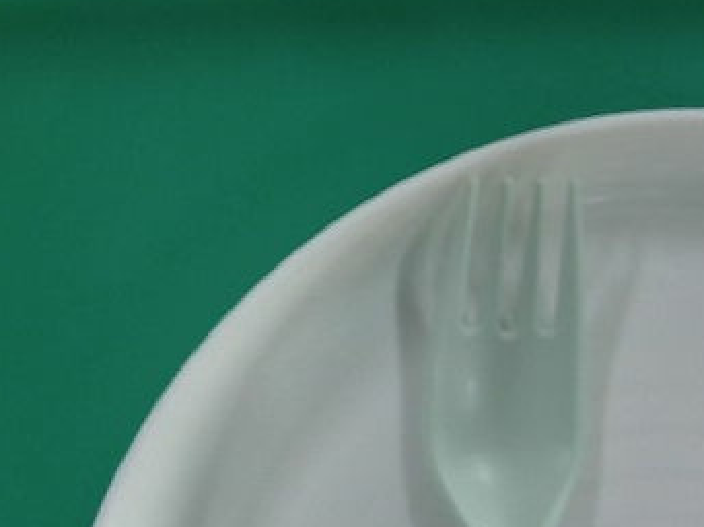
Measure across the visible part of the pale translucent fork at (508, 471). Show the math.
Real size ≈ 2.4 cm
Endpoints: (427, 471), (577, 471)
Size in pixels = 577 - 427 = 150 px
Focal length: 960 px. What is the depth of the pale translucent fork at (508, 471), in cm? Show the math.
Depth = focal length * real size / size in pixels = 960 * 2.4 / 150 = 15.4 cm
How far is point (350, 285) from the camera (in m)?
0.147
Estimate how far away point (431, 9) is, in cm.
16.0
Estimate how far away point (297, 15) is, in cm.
15.9
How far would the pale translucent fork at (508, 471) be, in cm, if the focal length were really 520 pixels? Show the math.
Depth = focal length * real size / size in pixels = 520 * 2.4 / 150 = 8.3 cm
